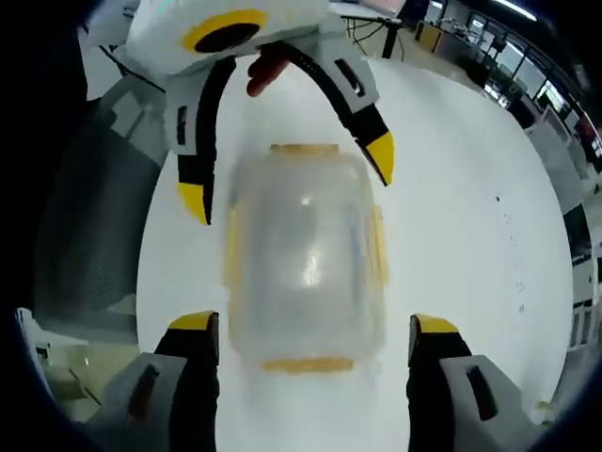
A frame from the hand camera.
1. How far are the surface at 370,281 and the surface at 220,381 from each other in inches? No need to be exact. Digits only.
8
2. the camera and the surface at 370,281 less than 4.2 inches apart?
no
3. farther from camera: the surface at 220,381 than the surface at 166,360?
yes
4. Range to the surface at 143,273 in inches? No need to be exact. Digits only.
8
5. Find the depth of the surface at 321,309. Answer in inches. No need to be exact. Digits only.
7
